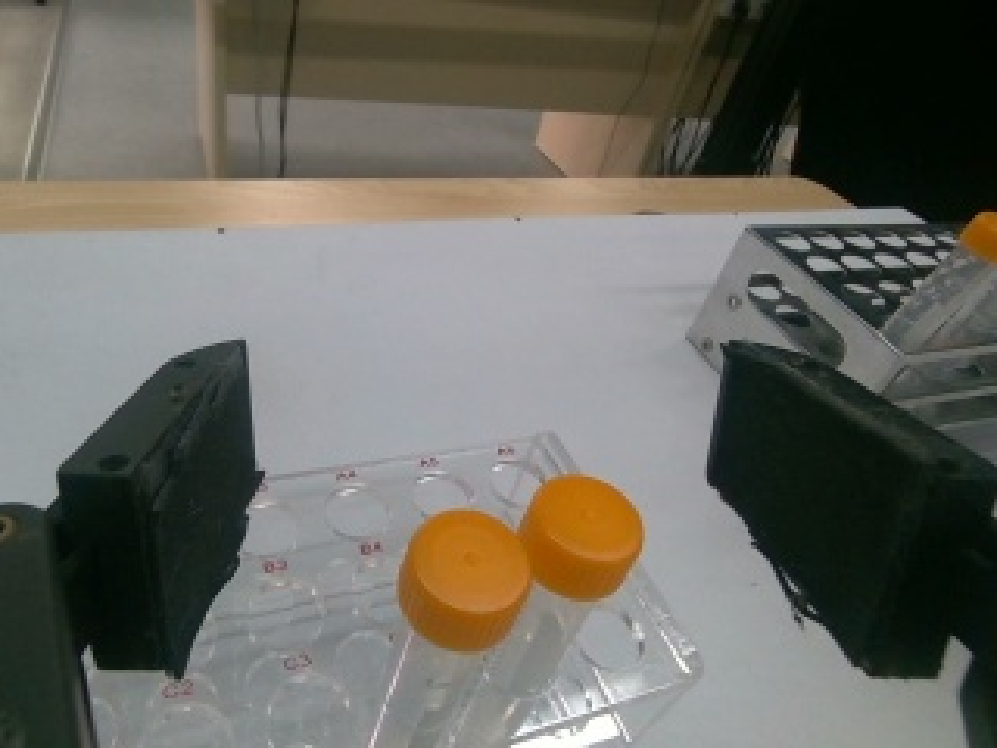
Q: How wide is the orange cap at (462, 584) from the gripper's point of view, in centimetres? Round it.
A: 2 cm
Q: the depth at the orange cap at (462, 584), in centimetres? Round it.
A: 11 cm
